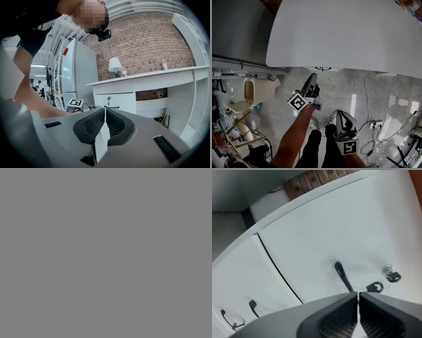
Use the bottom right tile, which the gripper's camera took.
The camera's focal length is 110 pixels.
What is the depth value of the surface at (382, 177)?
0.107 metres
Which object has the greater depth, the surface at (405, 209) or the key seen at (392, 272)?
The key seen at (392, 272)
How far does the camera sit from the surface at (342, 171)?
0.545 metres
From where this photo was taken, how far away is the surface at (413, 199)?
0.103 metres
What is the depth value of the surface at (293, 179)?
0.613 metres
What depth does the camera see the surface at (322, 203) at?
0.134 metres
what is distance of the surface at (399, 192) to the camera
0.106 metres
Estimate, in the real 3D scene, the distance from the key seen at (392, 272) to the surface at (413, 199).
0.127 metres
